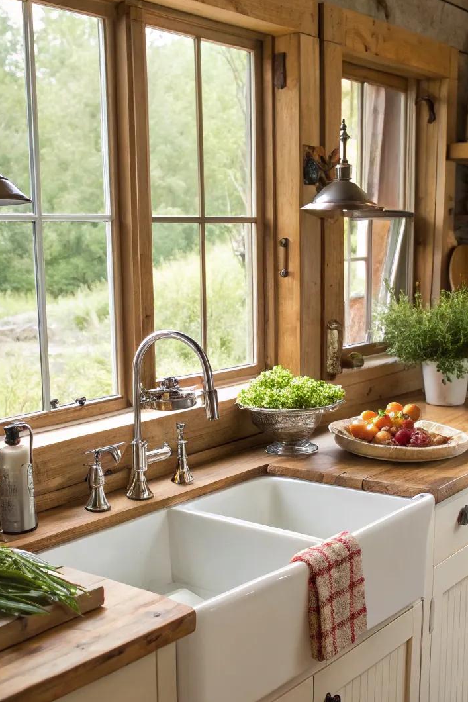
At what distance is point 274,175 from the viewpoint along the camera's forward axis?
2.79 m

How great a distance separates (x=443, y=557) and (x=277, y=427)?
1.87 ft

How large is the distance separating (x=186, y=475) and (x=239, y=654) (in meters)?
0.74

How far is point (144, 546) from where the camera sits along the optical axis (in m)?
2.12

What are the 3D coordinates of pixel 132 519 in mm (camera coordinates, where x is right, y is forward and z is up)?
(-235, 2091, -388)

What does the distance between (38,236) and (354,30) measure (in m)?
1.37

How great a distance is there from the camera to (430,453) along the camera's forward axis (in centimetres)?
245

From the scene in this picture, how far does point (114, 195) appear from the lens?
2.34m

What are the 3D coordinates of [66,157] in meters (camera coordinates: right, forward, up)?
(-0.40, 2.21, 0.46)

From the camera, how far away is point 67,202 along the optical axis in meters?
2.22

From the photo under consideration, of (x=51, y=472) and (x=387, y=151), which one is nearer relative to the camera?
(x=51, y=472)

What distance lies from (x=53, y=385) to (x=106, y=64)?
80cm

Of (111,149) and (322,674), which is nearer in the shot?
(322,674)

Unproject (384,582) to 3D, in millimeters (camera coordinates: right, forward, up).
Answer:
(330, 1977, -508)

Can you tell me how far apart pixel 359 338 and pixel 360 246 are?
33 centimetres

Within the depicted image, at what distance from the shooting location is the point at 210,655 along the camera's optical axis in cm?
153

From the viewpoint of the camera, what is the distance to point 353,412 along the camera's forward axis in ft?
10.3

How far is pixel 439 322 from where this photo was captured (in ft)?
10.4

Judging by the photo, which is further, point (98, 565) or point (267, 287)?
point (267, 287)

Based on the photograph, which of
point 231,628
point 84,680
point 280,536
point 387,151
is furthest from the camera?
point 387,151

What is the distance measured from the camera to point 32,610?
1425 mm

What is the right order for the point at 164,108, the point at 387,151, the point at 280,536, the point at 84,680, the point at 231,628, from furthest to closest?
the point at 387,151 → the point at 164,108 → the point at 280,536 → the point at 231,628 → the point at 84,680

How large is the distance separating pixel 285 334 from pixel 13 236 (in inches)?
39.8
